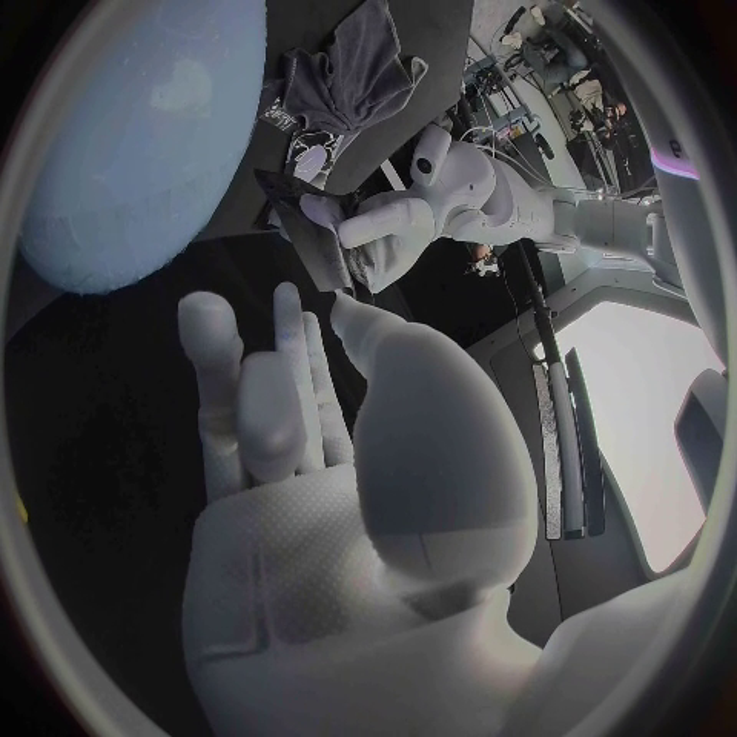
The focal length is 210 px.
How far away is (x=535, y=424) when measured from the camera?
1337 millimetres

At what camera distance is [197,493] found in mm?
382

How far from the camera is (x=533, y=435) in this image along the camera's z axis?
1294 millimetres

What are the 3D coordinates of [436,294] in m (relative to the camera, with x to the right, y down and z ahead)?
(1.083, -0.871, 2.848)

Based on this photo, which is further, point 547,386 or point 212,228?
point 547,386

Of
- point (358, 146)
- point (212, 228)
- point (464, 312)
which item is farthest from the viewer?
point (464, 312)

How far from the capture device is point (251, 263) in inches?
32.30

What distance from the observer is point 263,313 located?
0.793m

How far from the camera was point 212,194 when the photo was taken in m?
0.080

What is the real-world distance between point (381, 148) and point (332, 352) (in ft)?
2.588

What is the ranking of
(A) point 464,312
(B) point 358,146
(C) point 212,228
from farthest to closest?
(A) point 464,312 > (B) point 358,146 > (C) point 212,228

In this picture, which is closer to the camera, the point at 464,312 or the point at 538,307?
the point at 538,307

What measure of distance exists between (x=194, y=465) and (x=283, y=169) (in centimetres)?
58.9

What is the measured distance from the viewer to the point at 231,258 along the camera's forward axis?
2.399 ft

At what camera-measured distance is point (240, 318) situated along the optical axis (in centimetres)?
68.8

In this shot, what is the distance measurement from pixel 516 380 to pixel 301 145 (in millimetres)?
2330

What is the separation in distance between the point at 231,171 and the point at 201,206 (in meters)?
0.024

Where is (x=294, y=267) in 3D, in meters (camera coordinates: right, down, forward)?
(-0.387, -0.449, 1.066)

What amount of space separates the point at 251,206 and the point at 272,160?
93 millimetres

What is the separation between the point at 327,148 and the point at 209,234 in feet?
0.880

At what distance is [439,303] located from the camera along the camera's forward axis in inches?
113.40

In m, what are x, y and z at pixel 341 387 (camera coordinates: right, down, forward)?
(-0.110, 0.081, 1.044)
